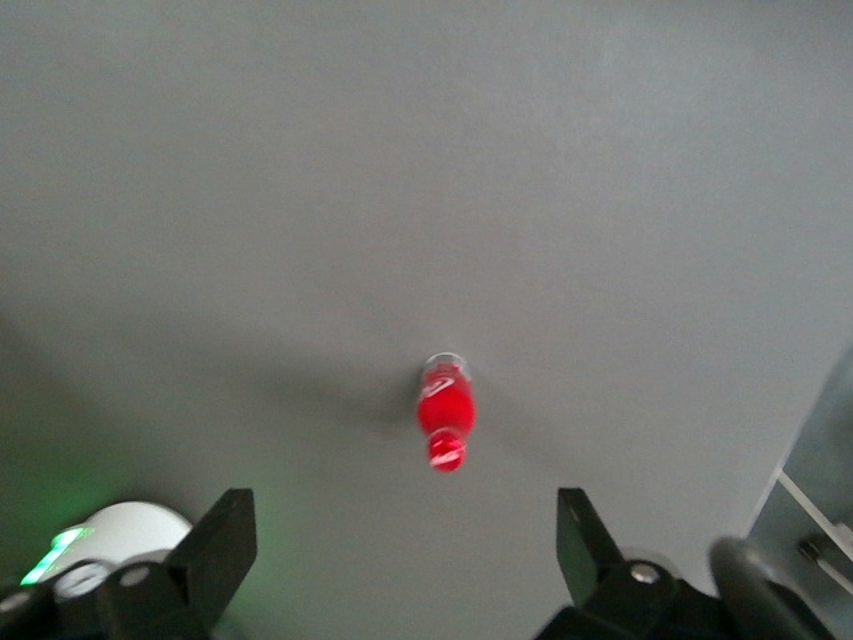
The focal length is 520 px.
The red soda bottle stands 6.1 inches high.
